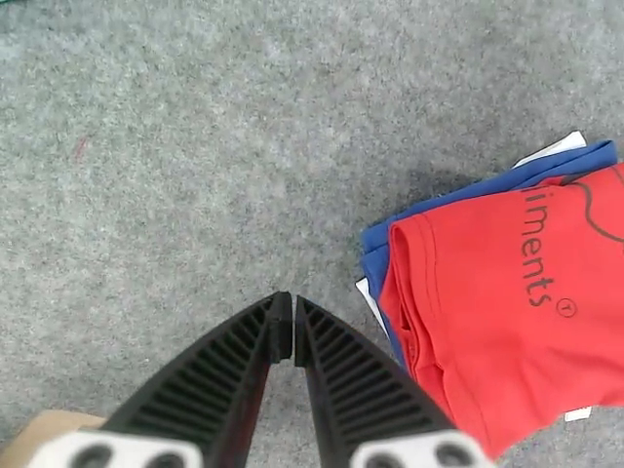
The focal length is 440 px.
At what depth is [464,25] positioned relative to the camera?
276 millimetres

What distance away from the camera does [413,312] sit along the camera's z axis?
238 millimetres

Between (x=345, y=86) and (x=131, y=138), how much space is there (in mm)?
129

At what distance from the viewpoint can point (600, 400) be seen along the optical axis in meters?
0.253

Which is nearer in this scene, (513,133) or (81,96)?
(81,96)

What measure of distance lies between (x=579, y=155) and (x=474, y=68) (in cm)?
8.5

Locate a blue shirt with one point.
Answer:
(447, 201)

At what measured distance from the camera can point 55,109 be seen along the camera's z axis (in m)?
0.243

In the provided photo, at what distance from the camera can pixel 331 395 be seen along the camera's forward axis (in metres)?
0.092

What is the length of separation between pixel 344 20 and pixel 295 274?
0.156 m

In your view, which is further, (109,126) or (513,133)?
(513,133)

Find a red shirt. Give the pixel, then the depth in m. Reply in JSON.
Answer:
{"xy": [507, 323], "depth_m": 0.245}

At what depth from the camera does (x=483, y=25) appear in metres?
0.279

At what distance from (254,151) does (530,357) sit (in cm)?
19.8

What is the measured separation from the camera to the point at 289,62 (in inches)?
10.25

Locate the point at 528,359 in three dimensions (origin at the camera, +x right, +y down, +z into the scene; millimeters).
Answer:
(117, 70, 249)

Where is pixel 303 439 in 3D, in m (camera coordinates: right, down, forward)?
(-0.012, 0.134, 0.289)

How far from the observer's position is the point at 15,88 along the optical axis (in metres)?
0.238
